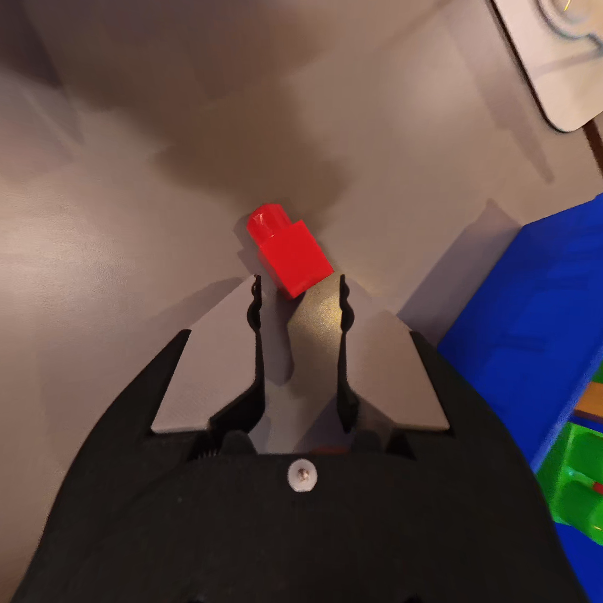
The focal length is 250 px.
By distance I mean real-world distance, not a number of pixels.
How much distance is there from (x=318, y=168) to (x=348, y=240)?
0.190 ft

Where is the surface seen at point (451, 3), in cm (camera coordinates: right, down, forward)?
(12.8, -25.5, 21.6)

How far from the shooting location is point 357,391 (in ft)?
0.231

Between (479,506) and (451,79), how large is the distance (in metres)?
0.300

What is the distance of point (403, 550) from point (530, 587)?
0.059 ft

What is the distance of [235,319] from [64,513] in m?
0.063

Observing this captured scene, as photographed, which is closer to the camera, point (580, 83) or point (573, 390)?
point (573, 390)

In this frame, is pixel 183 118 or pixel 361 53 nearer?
pixel 183 118

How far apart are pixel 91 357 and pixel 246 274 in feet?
0.351

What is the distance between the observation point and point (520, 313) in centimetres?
16.2

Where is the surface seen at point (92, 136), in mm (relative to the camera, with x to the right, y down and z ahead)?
(-128, -102, 155)

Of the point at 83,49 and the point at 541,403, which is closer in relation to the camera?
the point at 541,403

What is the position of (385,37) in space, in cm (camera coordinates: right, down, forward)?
(6.7, -21.1, 20.2)

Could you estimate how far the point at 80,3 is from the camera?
0.154m

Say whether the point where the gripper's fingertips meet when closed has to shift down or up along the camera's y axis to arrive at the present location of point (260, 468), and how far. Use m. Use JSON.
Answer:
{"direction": "down", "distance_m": 0.048}

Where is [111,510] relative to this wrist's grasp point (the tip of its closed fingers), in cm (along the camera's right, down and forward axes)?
(-3.6, 5.4, -10.5)

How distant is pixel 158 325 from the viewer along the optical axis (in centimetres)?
16.3

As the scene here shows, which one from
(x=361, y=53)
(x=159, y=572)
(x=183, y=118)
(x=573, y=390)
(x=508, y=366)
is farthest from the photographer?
(x=361, y=53)

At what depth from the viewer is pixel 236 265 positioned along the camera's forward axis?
17.5 cm

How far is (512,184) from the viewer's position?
0.232 meters

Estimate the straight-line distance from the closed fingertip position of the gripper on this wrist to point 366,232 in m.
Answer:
0.080

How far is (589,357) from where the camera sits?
111 millimetres

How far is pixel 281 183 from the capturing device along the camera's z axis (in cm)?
18.3

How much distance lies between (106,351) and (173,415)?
0.418ft

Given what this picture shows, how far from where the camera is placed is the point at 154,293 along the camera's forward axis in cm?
16.3

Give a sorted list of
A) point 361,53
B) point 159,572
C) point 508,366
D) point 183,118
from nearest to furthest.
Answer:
1. point 159,572
2. point 508,366
3. point 183,118
4. point 361,53

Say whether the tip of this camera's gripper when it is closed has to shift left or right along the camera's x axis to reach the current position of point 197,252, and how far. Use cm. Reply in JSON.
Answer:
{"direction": "left", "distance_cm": 7.0}
